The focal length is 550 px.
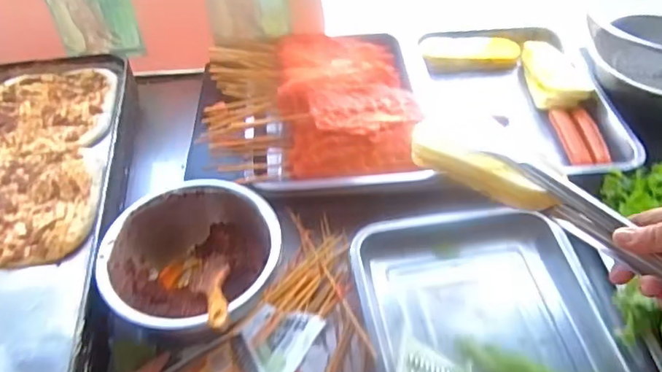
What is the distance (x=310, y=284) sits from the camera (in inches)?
25.45

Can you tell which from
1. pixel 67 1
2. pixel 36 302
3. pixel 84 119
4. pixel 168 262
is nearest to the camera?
pixel 36 302

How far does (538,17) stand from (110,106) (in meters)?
0.717

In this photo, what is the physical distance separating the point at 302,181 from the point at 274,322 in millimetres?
185

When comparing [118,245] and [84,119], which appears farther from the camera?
[84,119]

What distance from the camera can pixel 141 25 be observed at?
91.8cm

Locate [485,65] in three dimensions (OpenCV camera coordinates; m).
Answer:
(0.251, -0.197, 0.901)

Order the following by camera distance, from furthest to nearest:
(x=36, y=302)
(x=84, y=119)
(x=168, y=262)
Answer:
(x=84, y=119)
(x=168, y=262)
(x=36, y=302)

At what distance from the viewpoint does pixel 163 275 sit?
2.222ft

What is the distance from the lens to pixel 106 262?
60.0 cm

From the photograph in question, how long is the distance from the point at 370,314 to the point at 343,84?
320 millimetres

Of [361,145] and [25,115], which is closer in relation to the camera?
[361,145]

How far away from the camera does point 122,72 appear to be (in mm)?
857

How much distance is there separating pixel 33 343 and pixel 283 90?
0.417 metres

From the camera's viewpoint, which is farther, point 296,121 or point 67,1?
point 67,1

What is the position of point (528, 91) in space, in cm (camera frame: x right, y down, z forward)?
(31.2, -15.0, 87.5)

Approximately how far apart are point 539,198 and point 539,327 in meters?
0.210

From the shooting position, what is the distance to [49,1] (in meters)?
0.870

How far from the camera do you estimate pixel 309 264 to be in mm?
671

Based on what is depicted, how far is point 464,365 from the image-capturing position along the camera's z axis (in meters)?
0.598

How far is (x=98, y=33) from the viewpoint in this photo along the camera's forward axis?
3.025 ft

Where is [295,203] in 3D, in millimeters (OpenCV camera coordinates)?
(-48, 24, 744)

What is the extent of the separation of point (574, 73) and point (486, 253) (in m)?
0.354
